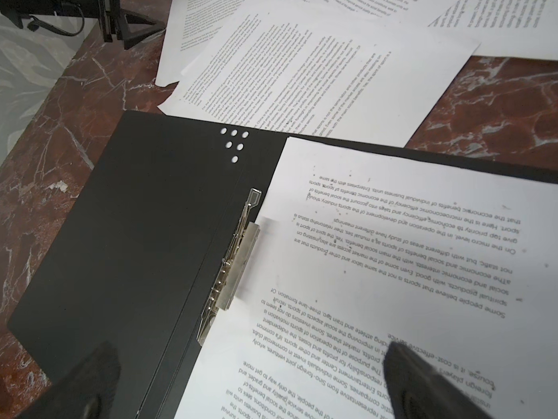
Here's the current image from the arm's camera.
1. please estimate depth for the spot at (305, 78)
Answer in inches. Just the number.
12
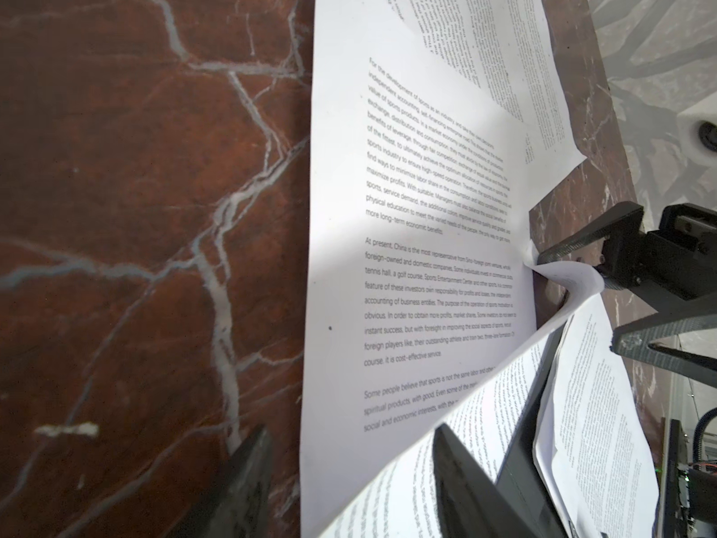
2. please estimate depth for the spot at (598, 389)
Answer in inches. Just the number.
12
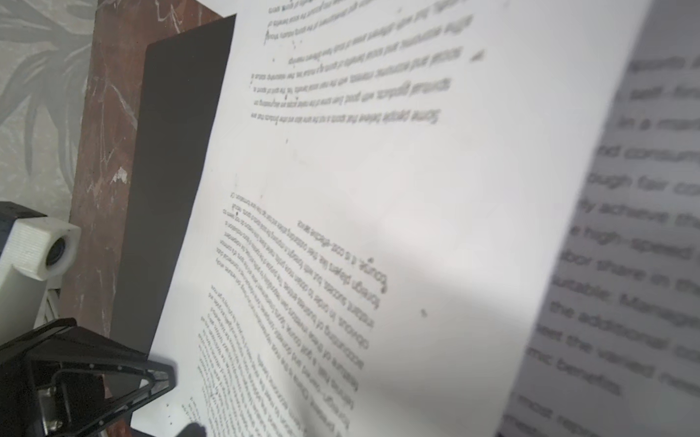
3. please estimate depth for the spot at (239, 201)
Answer in inches. Just the number.
7
